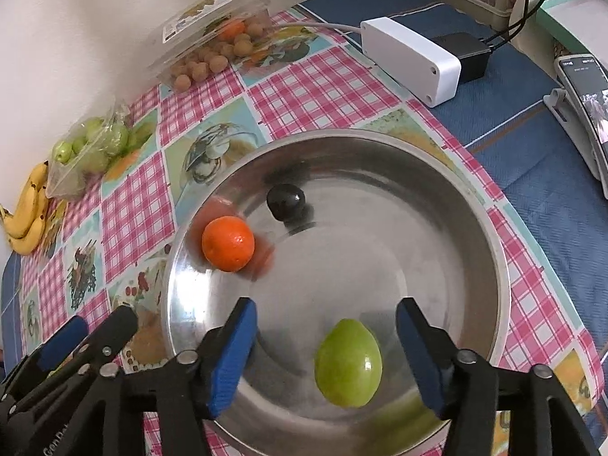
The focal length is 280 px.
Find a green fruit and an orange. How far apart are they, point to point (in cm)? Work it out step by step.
Green fruit: at (349, 367), depth: about 13.6 cm
Orange: at (228, 242), depth: about 18.0 cm
Gap in the image plane: about 10.2 cm
Depth gap = 18.0 - 13.6 = 4.4 cm
Total distance = sqrt(gap in the image plane^2 + depth gap^2) = sqrt(10.2^2 + 4.4^2) = 11.1 cm
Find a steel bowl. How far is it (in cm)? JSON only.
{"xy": [389, 225], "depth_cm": 19.1}
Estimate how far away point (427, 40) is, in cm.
19.3
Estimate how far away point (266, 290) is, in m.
0.197
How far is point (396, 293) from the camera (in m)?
0.176
